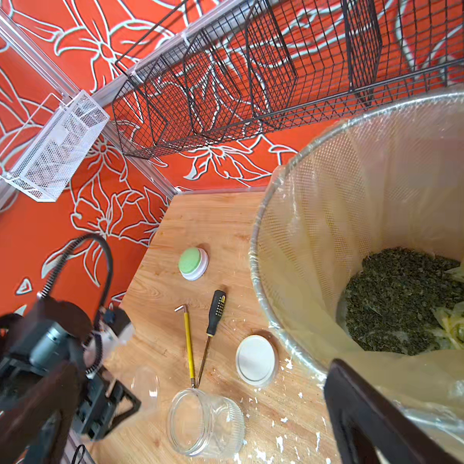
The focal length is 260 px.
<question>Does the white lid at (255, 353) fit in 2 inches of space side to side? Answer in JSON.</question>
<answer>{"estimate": false}</answer>
